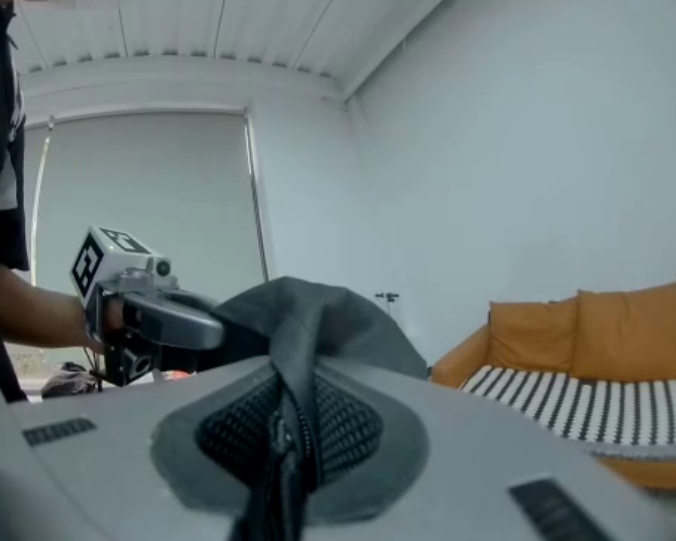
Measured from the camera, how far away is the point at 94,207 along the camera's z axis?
2.996 feet

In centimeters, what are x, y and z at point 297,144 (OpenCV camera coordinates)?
(-29.4, -100.5, 160.3)

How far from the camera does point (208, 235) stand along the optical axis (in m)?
1.374

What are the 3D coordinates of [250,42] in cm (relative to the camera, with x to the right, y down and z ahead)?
(-58.8, -175.1, 111.5)

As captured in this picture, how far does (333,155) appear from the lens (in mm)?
1792

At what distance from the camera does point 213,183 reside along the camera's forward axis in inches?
54.97

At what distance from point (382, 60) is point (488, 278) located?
1869 millimetres

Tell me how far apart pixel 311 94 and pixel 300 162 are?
31.49 inches

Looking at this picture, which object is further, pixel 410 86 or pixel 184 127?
pixel 410 86

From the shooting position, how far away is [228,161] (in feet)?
4.789

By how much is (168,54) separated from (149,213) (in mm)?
1294

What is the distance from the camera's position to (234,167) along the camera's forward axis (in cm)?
148.6

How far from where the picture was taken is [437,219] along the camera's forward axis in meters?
1.574

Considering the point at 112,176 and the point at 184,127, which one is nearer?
the point at 112,176

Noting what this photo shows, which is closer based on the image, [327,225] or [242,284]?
[242,284]

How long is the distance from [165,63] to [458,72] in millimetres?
2154

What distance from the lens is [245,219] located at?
1528 mm
